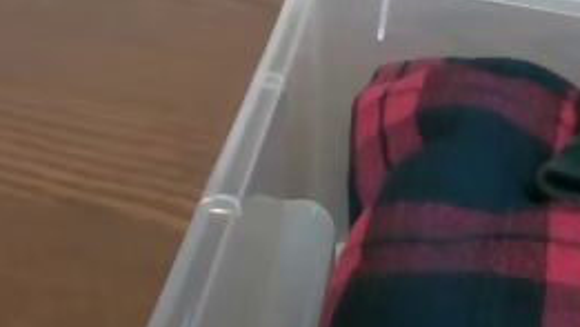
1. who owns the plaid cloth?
can't tell from the photo
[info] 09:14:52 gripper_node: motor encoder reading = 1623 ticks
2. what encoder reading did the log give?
1623 ticks
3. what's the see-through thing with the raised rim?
it's a clear plastic bin or storage container.
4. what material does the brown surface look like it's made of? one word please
wood
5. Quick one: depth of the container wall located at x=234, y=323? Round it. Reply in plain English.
Estimated at 7 inches.
